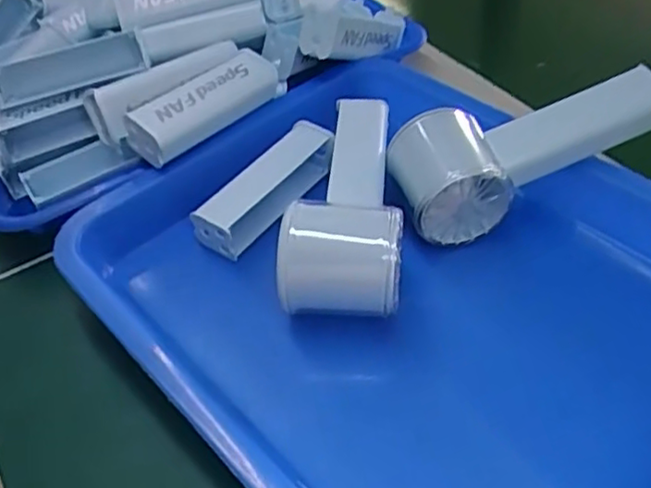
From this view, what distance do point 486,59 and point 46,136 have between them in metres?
0.919

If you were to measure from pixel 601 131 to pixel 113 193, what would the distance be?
27.8cm

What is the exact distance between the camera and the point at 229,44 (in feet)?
1.443

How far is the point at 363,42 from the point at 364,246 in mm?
206

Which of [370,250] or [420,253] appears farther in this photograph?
[420,253]

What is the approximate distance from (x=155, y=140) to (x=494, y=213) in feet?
0.641

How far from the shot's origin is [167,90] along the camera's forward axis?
0.408 meters

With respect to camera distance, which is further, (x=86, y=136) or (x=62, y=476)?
(x=86, y=136)

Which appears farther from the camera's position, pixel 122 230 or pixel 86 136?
pixel 86 136

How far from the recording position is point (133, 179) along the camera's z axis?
40.3 cm

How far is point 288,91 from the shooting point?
46.7cm

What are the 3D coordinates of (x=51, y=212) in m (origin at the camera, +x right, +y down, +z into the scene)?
(-0.162, -0.019, 0.397)

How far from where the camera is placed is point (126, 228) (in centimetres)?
39.2

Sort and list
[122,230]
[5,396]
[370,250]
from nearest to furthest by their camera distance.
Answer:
[370,250] < [5,396] < [122,230]

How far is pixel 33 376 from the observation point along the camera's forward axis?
35.9 cm

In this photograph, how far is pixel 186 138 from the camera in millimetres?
400

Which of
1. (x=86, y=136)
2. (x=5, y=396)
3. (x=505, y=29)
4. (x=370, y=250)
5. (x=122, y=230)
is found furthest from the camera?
(x=505, y=29)

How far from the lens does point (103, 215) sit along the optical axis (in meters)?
0.382

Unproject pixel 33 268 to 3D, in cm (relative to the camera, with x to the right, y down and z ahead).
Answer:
(-17.5, 1.5, 40.3)

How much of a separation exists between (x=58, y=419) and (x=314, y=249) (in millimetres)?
158

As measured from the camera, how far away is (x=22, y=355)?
1.209 feet

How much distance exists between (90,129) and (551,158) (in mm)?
285

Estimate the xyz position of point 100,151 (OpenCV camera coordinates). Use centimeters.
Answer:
(-14.3, -5.9, 42.6)
